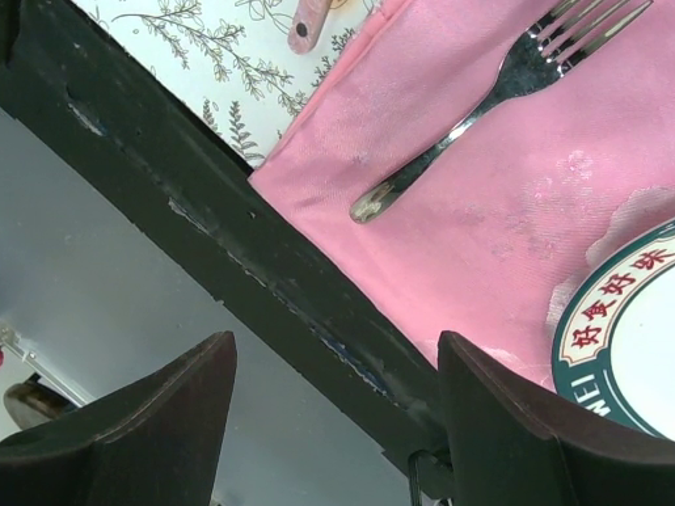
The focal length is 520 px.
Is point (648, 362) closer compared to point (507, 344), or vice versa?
point (648, 362)

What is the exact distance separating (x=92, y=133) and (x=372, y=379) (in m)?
0.260

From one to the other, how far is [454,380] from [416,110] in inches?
5.53

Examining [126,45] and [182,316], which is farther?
[182,316]

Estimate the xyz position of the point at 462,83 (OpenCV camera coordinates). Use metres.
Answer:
(0.052, -0.070, 0.216)

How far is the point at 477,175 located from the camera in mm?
238

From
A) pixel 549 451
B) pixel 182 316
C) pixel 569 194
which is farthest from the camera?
pixel 182 316

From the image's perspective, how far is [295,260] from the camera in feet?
1.107

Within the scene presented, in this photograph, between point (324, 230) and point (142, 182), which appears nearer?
point (324, 230)

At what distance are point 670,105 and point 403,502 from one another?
1.293 feet

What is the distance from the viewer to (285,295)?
1.188 ft

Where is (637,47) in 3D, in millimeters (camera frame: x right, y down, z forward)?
(105, -72, 182)

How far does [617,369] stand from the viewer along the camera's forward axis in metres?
0.255

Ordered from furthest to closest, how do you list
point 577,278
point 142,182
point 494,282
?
point 142,182 → point 494,282 → point 577,278

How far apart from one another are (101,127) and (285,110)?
0.496 feet

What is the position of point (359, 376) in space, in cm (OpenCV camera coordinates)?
(1.6, 9.1, 37.4)

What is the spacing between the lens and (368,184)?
0.268m

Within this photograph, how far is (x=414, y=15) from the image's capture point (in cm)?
20.4

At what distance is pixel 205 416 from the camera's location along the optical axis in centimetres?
11.5

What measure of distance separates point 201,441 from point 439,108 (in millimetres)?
171

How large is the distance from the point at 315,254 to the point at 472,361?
0.721 feet

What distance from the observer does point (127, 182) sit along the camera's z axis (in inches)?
14.44

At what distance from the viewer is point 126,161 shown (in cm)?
35.5
